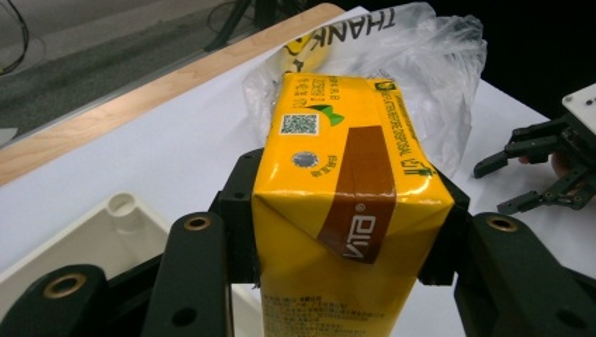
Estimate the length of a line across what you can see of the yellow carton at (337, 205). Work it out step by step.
Real size ≈ 4.4 cm
Opposite edges: (253, 205), (451, 205)
Size in pixels = 451 − 253 = 198 px
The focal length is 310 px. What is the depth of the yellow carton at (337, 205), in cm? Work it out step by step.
Depth = focal length × real size / size in pixels = 310 × 4.4 / 198 = 6.9 cm
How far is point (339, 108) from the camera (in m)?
0.092
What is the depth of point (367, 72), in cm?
44.4
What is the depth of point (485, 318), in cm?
6.4
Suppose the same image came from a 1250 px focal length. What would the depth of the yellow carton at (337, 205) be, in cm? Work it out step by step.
Depth = focal length × real size / size in pixels = 1250 × 4.4 / 198 = 27.8 cm
